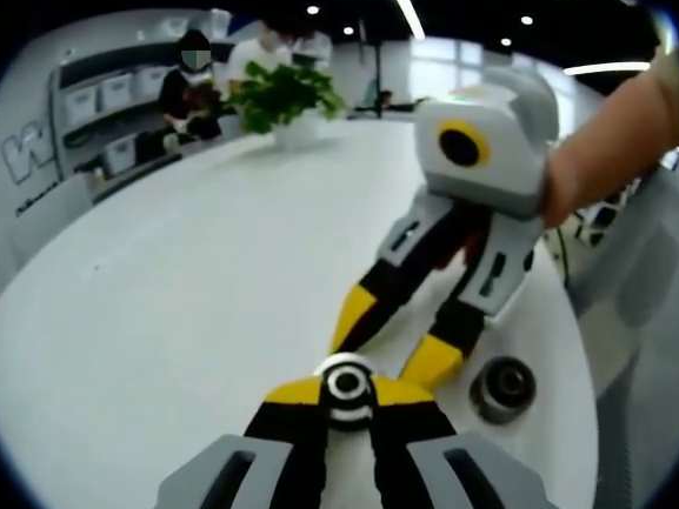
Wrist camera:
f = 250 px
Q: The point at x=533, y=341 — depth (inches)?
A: The camera is 5.7 in from the point at x=533, y=341.
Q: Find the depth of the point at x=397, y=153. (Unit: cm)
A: Roughly 62.1 cm from the viewpoint.
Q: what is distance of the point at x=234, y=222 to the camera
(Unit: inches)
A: I'd say 12.6 in.
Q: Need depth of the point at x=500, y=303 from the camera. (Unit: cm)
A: 10.1 cm, roughly.
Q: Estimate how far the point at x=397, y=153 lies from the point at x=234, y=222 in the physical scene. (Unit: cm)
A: About 48.1 cm.
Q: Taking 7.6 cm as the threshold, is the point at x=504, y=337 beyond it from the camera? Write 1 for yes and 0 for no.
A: 1
